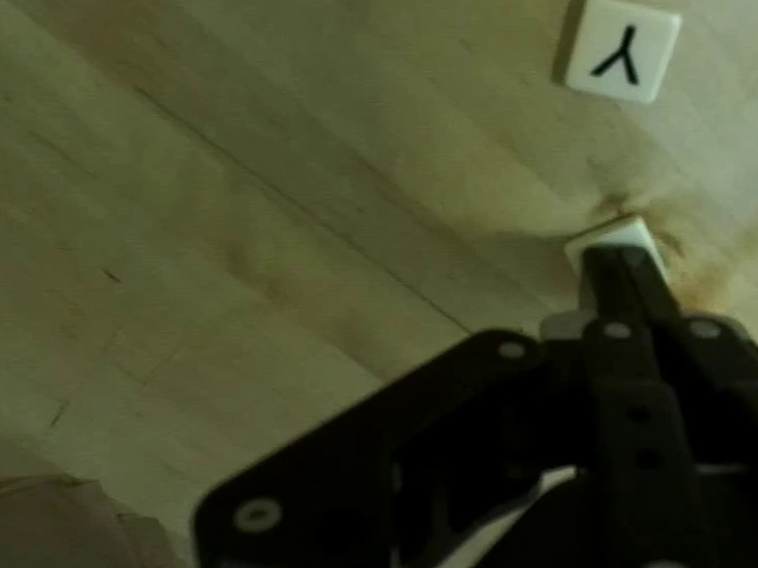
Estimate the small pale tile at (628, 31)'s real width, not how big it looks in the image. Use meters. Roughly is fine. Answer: about 0.02 meters
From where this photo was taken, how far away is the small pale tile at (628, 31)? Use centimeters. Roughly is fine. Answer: about 14 centimeters
